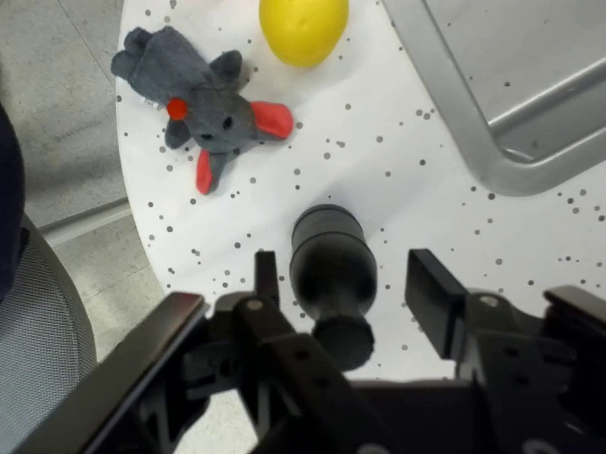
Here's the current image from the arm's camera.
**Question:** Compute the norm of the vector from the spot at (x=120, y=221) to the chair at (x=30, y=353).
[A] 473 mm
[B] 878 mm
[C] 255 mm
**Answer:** [A]

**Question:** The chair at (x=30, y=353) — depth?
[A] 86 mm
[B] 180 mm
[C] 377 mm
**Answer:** [C]

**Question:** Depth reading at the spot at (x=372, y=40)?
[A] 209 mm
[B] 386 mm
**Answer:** [A]

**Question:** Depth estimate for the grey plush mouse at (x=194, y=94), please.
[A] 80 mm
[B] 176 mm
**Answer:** [B]

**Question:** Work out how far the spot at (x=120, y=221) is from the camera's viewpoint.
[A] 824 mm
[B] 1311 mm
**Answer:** [A]

